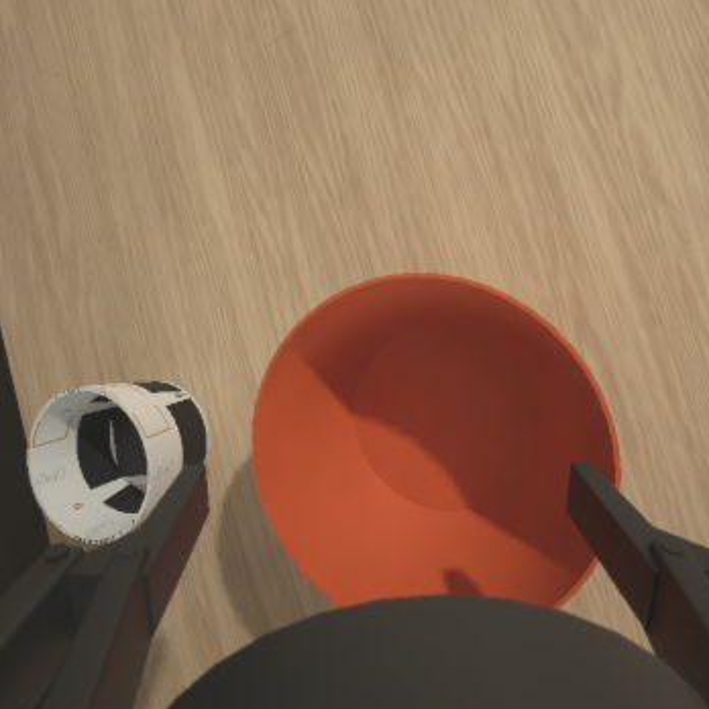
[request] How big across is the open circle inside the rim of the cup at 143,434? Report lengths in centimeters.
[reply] 7.3cm
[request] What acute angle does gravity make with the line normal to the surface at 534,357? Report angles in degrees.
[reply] 64 degrees
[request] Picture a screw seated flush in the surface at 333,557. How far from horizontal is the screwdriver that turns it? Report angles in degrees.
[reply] 11 degrees
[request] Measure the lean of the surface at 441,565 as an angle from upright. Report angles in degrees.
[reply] 22 degrees
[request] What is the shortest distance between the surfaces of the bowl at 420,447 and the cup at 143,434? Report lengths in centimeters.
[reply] 6.5cm
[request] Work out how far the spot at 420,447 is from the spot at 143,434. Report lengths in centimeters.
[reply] 13.2cm
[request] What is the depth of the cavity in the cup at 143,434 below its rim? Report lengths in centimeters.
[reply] 4.8cm
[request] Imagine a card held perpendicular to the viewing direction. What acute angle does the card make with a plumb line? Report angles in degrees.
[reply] 71 degrees
